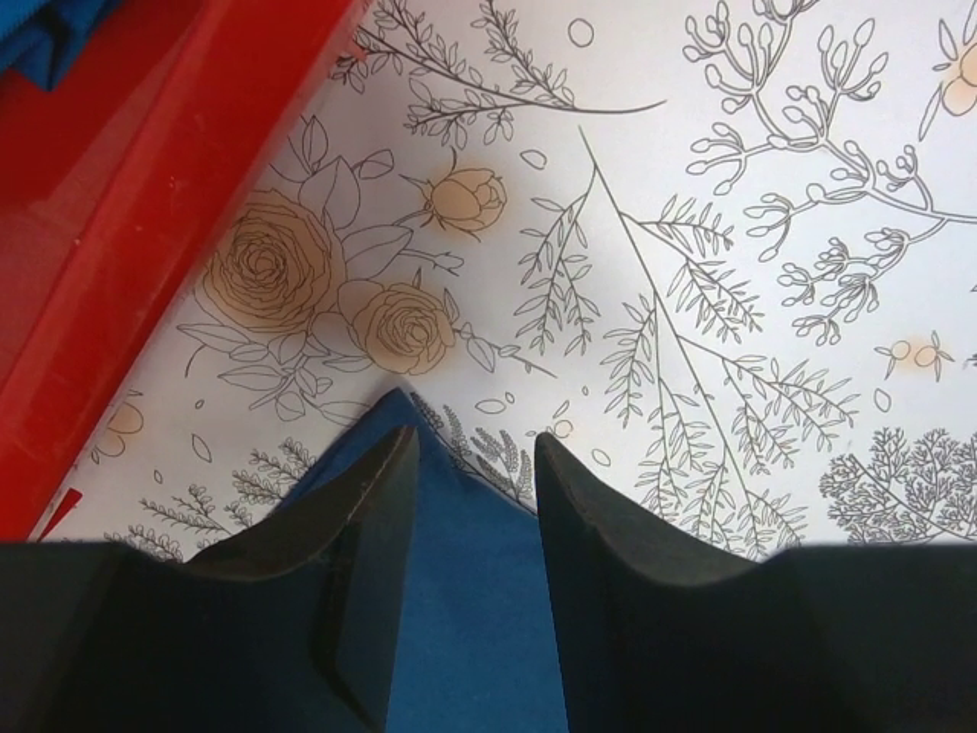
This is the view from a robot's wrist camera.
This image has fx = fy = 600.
(1) How far is it from the fingertips to the blue cloth near (477,671)?
Solution: approx. 4.6 inches
